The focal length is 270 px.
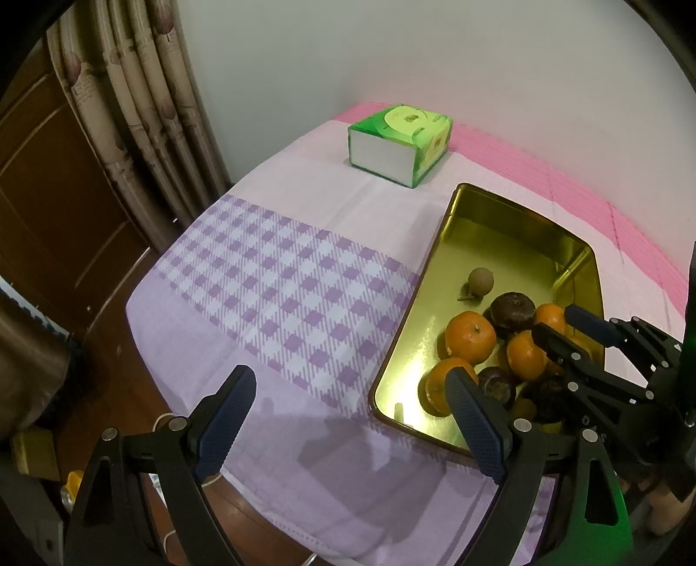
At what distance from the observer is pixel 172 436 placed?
0.060 metres

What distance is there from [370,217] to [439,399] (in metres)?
0.191

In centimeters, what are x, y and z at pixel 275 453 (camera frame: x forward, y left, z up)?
(16.4, 5.3, -11.4)

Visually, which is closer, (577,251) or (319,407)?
(319,407)

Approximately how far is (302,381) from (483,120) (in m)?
0.524

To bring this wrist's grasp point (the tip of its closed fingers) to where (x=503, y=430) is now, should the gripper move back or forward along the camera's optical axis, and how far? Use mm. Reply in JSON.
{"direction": "back", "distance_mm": 65}

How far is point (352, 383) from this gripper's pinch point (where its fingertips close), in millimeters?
65

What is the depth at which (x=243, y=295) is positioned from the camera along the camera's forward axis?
0.232 metres

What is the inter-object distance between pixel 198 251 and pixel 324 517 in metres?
0.282

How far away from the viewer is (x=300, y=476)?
0.156 metres

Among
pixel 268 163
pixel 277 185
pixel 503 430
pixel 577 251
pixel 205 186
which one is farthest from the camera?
pixel 205 186

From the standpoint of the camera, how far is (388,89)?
1.404 feet

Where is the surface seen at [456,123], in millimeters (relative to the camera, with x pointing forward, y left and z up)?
(411, -208, 333)

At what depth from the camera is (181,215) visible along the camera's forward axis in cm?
86.6

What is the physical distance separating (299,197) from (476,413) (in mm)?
285

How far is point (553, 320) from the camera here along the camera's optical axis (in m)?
0.178

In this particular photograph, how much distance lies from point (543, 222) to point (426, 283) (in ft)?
0.492

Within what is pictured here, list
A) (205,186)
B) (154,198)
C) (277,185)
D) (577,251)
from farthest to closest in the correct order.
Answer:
(205,186)
(154,198)
(277,185)
(577,251)

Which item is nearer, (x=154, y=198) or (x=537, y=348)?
(x=537, y=348)

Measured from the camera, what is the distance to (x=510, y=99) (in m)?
0.315

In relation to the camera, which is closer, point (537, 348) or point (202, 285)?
point (537, 348)

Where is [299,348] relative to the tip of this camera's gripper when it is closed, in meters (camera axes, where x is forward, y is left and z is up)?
(0.072, 0.038, -0.007)

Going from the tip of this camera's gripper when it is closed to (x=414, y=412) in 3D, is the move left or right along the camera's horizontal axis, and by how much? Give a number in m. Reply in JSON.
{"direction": "right", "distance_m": 0.048}

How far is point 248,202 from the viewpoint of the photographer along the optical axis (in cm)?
29.7

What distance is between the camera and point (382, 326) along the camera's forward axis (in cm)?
21.0

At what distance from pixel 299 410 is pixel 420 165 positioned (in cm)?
28.2

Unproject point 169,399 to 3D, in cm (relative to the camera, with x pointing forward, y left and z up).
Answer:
(18.4, 15.7, -9.1)
